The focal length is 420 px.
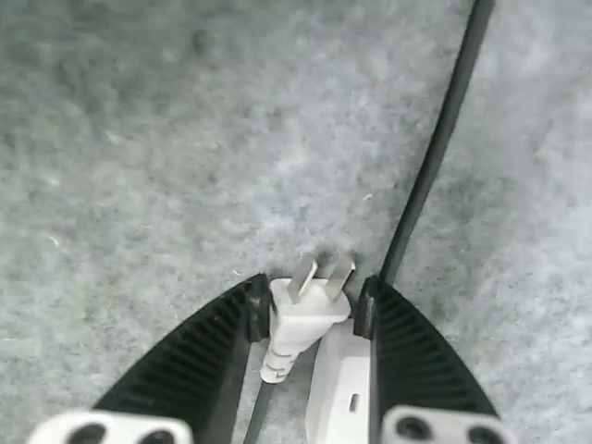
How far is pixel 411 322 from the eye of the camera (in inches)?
4.23

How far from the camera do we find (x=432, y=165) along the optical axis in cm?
11.5

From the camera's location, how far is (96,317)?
0.435ft

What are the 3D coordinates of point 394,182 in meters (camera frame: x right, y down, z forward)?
(0.026, -0.011, 0.118)

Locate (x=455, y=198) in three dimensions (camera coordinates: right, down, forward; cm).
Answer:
(4.4, -0.7, 12.1)

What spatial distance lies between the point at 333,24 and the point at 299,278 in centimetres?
6.9

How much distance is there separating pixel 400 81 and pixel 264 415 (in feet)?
0.40

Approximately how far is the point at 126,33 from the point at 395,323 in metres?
0.10

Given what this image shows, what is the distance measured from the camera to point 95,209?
0.386ft

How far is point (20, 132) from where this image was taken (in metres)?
0.11

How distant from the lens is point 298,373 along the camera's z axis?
14.6 cm

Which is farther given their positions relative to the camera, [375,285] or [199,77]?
[375,285]

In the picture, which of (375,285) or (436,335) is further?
(375,285)

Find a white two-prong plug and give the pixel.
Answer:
(308, 312)

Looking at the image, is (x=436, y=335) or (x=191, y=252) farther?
(x=191, y=252)

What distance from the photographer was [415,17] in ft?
0.33

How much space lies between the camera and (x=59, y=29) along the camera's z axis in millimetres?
98

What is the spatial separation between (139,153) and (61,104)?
0.070 feet
